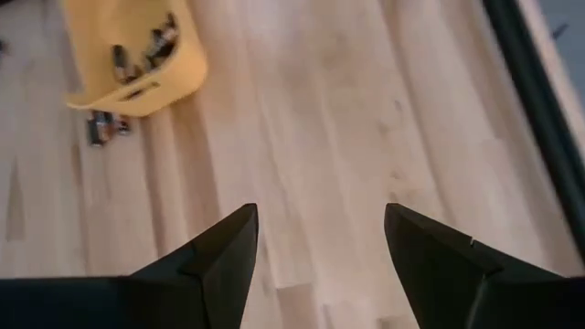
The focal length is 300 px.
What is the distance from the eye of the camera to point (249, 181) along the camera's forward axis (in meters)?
0.325

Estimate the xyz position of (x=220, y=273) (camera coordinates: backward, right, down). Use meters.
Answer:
(-0.067, -0.018, 0.025)

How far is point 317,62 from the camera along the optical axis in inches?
12.90

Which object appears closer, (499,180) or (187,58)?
(499,180)

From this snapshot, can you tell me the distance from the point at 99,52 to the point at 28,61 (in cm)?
14.2

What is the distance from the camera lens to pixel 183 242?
0.330 meters

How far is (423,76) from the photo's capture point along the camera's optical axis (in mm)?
302

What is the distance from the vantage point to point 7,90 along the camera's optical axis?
0.416 metres

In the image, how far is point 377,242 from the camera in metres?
0.289

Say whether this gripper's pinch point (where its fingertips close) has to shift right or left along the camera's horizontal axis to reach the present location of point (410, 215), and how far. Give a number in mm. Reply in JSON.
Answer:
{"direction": "right", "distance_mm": 25}

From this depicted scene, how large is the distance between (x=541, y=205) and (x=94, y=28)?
1.750 ft

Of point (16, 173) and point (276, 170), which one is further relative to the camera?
point (16, 173)

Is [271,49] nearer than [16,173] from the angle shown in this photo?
Yes

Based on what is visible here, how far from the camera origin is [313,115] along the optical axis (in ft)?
1.051

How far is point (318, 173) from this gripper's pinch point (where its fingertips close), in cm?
20.2

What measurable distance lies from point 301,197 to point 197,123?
0.150m

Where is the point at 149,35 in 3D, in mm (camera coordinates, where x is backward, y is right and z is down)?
(-375, -190, -165)

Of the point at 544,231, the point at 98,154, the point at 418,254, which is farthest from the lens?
the point at 98,154

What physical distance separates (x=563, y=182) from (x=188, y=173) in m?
0.367

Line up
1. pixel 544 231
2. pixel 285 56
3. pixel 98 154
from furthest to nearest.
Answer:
pixel 98 154 → pixel 285 56 → pixel 544 231

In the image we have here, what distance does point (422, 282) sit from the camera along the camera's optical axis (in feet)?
0.266

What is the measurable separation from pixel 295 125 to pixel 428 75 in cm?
14.5

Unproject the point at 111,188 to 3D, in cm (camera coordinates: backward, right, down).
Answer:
(-35.8, -22.7, 2.9)

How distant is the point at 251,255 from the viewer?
93mm

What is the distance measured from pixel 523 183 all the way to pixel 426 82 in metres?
0.130

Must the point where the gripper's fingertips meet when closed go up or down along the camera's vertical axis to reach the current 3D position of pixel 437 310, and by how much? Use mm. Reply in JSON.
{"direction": "down", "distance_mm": 18}

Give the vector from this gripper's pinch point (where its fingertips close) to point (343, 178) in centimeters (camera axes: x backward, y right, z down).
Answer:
(-19.5, 3.5, -0.4)
